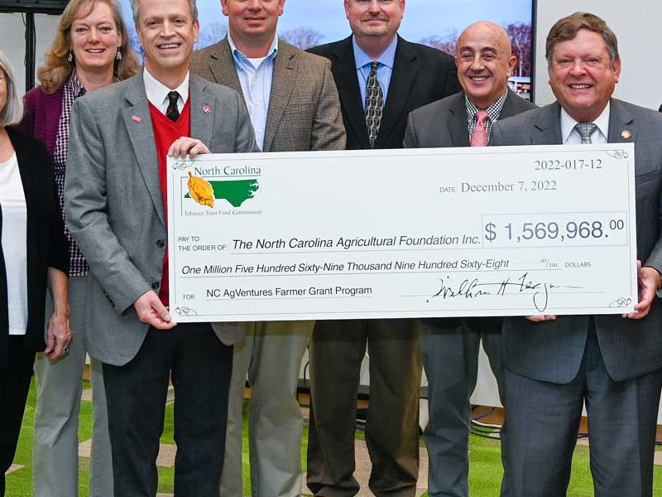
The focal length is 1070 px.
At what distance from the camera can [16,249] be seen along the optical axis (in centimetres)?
309

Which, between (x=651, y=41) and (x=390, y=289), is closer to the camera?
(x=390, y=289)

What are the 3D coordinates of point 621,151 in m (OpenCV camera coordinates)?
(0.74, -0.25, 2.69)

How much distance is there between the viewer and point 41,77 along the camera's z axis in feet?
11.6

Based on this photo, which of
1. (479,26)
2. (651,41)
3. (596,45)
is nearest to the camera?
(596,45)

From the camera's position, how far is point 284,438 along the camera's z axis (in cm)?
348

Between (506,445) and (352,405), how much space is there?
75cm

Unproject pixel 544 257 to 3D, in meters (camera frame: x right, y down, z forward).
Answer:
(0.55, 0.02, 2.73)

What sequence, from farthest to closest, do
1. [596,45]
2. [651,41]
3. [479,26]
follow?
1. [651,41]
2. [479,26]
3. [596,45]

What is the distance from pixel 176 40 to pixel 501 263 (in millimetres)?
1043

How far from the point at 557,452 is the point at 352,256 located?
0.77m

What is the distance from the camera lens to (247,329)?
135 inches

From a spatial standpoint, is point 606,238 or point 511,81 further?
point 511,81

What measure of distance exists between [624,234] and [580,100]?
37 cm

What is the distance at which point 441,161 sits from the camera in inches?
111

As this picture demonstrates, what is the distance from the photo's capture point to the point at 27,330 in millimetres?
3093

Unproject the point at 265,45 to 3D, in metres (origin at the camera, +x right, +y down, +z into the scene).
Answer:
(-0.20, -0.64, 3.43)

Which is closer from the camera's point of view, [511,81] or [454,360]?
[454,360]

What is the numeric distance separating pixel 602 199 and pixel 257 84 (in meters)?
1.23

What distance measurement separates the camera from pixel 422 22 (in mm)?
5023

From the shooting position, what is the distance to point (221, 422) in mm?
3047

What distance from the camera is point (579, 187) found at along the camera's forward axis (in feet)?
8.93

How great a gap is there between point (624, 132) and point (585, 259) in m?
0.37
